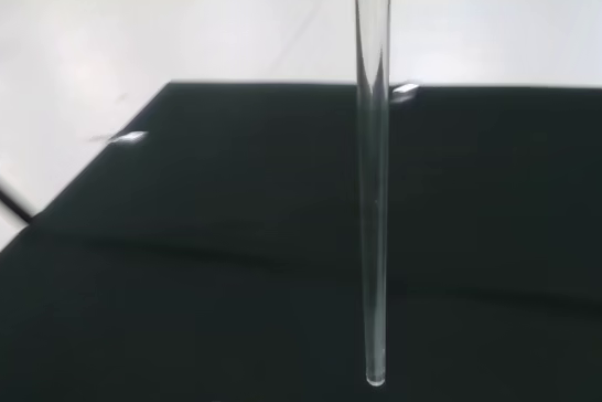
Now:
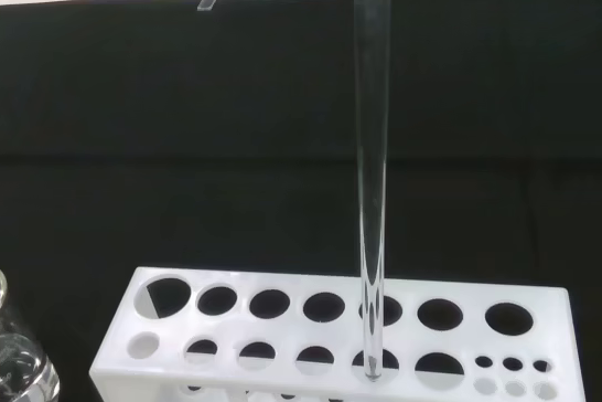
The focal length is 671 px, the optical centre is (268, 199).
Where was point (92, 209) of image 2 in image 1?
[308, 323]
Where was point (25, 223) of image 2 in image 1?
[242, 330]
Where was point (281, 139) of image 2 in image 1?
[508, 264]
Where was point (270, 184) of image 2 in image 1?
[503, 319]
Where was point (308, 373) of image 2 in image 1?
out of view
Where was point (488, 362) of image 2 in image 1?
out of view
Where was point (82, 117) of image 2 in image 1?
[287, 214]
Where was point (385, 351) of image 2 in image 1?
out of view
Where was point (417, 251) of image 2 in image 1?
out of view
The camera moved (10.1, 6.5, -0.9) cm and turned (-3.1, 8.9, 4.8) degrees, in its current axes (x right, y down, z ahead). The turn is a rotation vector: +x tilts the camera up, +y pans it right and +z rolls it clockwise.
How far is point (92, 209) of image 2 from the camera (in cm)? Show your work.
Same point in image 1: (308, 323)
Lens distortion: small
Without the rotation = (308, 323) rotated by (3.1, -8.9, -4.8) degrees = (212, 287)
Parallax in x = 212 - 92 = 120 px
Pixels from centre = 212 - 268 = -56 px
Depth = (focal length · move right - pixels from centre · move ahead) / parallax = (671 · 10.1 - (-56) · (-0.9)) / 120 = (6777.1 - 50.4) / 120 = 6726.7 / 120 = 56.1 cm
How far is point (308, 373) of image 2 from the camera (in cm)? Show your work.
Same point in image 1: out of view, so can't triangulate
Depth ≈ 31.0 cm
